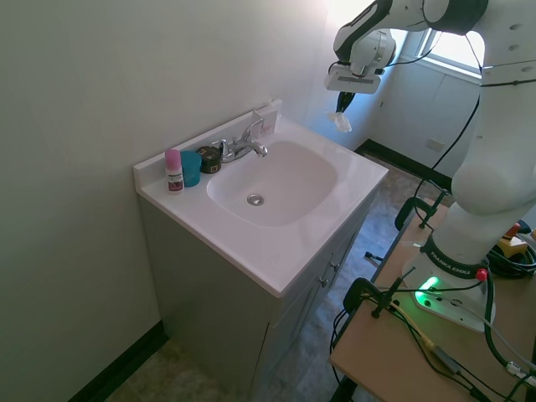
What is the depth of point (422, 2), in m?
0.69
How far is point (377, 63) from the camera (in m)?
0.95
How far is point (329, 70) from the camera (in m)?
1.07
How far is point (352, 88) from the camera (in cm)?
112.1
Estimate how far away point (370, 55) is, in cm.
92.6
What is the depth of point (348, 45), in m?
0.89
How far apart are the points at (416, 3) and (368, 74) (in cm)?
38.8
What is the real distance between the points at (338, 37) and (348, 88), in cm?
22.5
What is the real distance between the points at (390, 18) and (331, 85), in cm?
34.2
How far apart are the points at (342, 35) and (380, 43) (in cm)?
11.0
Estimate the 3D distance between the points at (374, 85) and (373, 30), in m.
0.34
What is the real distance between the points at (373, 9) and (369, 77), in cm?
32.3
